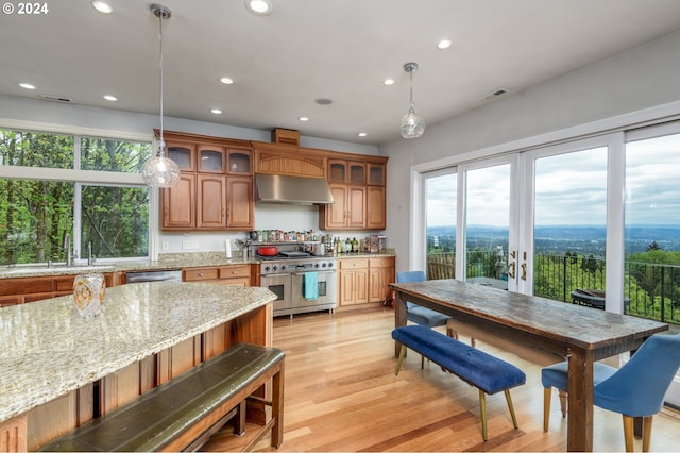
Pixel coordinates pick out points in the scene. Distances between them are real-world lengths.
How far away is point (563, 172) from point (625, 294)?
1.24 metres

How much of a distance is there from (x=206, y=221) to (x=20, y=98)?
245cm

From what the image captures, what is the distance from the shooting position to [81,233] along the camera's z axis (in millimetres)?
4004

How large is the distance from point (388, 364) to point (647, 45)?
348cm

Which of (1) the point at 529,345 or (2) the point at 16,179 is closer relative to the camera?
(1) the point at 529,345

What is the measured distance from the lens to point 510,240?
11.8 feet

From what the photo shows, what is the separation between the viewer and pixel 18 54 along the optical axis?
2709 mm

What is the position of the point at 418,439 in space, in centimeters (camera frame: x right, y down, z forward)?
(50, 137, 203)

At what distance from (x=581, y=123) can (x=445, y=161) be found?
5.51 ft

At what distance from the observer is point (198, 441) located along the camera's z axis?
4.99 feet

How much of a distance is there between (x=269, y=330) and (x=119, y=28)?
2.49 meters

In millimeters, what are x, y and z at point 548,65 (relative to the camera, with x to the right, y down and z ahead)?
(1905, -1469, 2865)

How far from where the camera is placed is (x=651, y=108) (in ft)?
8.07

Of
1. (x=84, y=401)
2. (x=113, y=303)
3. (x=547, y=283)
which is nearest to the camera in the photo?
(x=84, y=401)

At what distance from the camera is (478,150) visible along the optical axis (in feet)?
12.9

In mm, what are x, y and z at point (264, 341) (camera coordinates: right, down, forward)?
(-521, 791, 2154)

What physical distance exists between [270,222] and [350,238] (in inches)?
60.0

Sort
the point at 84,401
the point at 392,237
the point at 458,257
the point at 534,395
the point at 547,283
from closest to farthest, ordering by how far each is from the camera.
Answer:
1. the point at 84,401
2. the point at 534,395
3. the point at 547,283
4. the point at 458,257
5. the point at 392,237

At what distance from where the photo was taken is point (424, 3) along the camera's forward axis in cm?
208

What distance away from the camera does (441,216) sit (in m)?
4.70

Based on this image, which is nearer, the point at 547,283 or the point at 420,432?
the point at 420,432

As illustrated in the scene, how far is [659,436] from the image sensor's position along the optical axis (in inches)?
80.7
